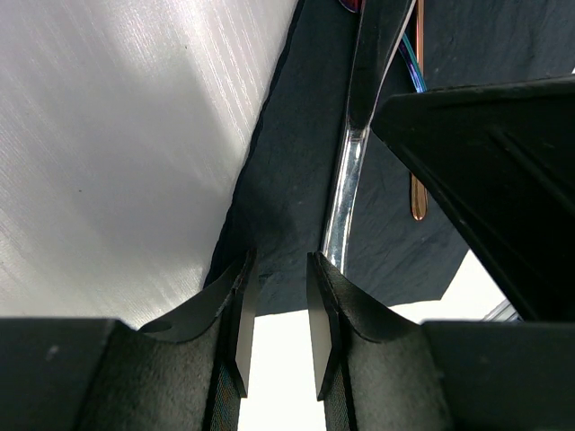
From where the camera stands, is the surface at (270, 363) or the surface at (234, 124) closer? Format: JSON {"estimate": "surface at (234, 124)"}
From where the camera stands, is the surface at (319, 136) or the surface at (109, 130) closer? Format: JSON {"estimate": "surface at (109, 130)"}
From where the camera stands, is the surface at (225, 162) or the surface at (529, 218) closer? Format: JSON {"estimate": "surface at (529, 218)"}
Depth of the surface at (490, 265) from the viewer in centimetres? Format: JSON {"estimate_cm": 9.1}
